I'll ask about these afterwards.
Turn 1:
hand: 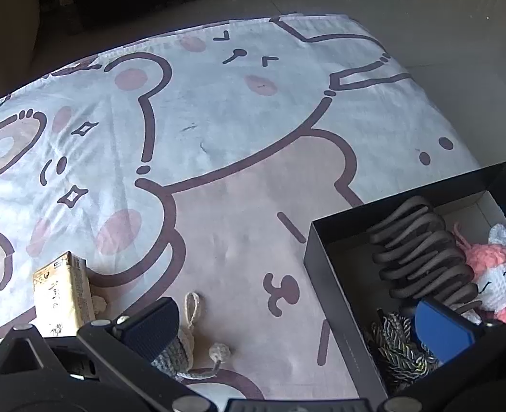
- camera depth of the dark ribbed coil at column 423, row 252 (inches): 9.4
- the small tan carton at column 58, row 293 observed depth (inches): 10.1
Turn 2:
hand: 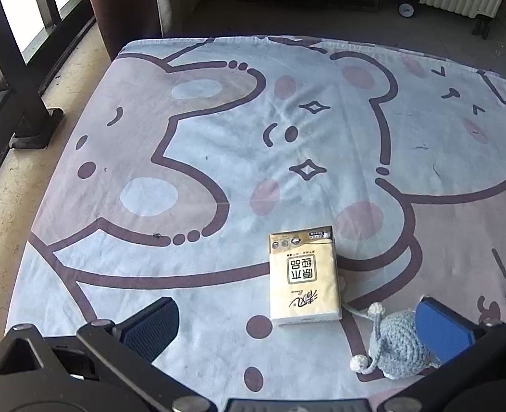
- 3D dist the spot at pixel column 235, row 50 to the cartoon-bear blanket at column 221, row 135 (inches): 6.6
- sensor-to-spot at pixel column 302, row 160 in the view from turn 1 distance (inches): 13.9
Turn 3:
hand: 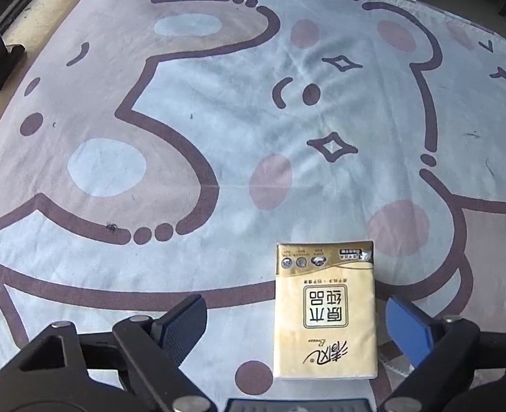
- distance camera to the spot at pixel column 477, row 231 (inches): 9.4
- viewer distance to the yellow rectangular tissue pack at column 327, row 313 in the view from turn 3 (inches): 7.0
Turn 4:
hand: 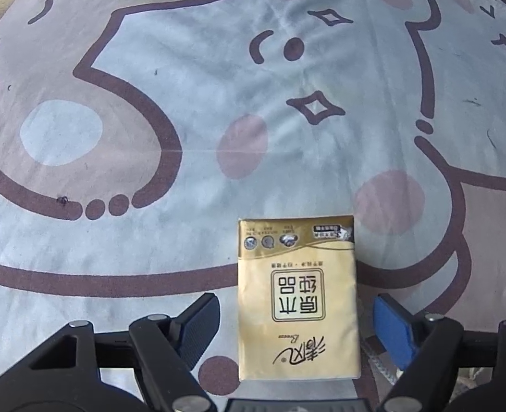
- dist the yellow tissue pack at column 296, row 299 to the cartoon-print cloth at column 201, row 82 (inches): 5.9
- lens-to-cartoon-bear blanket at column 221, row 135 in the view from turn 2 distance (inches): 15.8
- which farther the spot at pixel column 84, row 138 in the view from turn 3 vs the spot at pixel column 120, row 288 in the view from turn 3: spot at pixel column 84, row 138 in the view from turn 3
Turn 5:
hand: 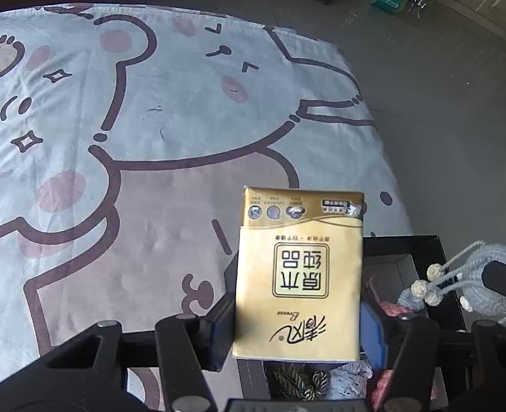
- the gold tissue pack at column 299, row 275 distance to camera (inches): 5.6
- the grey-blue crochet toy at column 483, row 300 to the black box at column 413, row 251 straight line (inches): 6.3
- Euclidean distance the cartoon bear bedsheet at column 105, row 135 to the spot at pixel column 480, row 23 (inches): 83.8
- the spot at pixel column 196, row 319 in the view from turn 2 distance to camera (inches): 11.5
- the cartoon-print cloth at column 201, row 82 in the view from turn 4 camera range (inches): 8.8
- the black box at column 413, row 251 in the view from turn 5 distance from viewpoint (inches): 13.7
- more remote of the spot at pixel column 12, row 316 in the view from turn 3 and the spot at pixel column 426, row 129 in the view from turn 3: spot at pixel column 426, row 129 in the view from turn 3
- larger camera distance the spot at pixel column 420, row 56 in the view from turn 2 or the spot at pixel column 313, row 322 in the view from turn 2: spot at pixel column 420, row 56 in the view from turn 2
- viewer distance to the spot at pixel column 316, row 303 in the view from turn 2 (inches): 10.3
